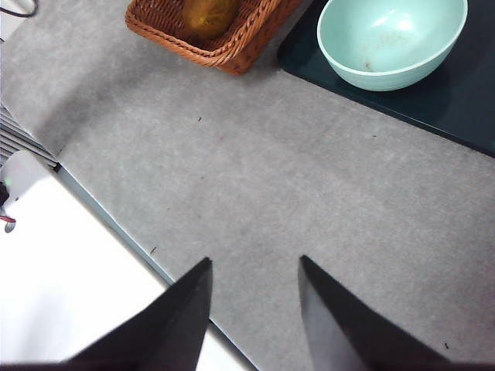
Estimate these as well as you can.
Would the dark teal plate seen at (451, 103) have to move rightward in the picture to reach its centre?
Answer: no
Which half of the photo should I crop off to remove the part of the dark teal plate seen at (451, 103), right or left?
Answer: right
